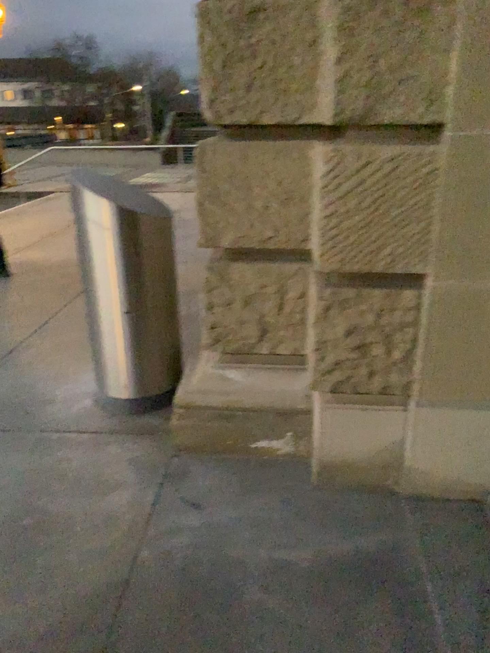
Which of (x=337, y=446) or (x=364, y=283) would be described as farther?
(x=337, y=446)

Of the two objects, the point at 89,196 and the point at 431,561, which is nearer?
the point at 431,561

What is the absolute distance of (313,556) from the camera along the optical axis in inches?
79.2

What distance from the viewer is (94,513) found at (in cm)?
224

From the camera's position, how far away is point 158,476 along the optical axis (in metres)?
2.45

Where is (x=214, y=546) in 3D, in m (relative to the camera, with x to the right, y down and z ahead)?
(-0.11, 0.86, 2.06)

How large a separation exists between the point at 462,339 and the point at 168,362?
1.59 meters

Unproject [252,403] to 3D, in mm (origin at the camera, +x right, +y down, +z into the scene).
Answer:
(41, 393, 2543)

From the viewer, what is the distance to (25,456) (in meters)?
2.63

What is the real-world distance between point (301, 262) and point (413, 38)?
98cm

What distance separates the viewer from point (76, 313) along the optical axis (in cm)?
449

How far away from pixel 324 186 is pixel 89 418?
5.99 ft

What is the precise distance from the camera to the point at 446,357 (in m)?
2.07

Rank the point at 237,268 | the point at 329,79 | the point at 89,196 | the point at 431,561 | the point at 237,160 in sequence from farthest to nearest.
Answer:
the point at 89,196 → the point at 237,268 → the point at 237,160 → the point at 431,561 → the point at 329,79

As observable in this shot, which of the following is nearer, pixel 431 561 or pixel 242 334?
pixel 431 561

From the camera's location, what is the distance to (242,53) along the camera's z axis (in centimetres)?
211

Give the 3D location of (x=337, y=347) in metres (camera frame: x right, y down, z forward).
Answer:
(0.36, 0.11, 2.12)

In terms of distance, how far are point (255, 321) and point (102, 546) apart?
1.12 m

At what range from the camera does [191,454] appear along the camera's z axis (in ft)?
8.54

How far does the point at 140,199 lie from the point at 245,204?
30.3 inches

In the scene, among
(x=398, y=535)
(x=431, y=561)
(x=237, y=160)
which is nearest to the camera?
(x=431, y=561)

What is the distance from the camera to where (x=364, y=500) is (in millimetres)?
2303

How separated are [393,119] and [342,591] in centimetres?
162
